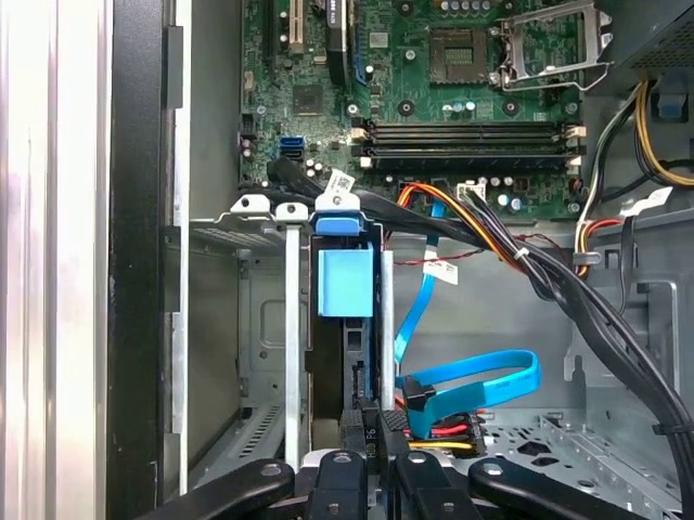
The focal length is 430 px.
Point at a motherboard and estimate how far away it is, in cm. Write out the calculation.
Location: (382, 91)
Opposite edges: (243, 111), (580, 111)
Apparent span = 580 - 243 = 337 px
Actual span ≈ 24.2 cm
Depth = focal length * actual span / apparent span = 430 * 24.2 / 337 = 30.9 cm
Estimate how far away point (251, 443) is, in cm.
23.1
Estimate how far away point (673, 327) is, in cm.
21.6
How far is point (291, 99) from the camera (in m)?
0.312
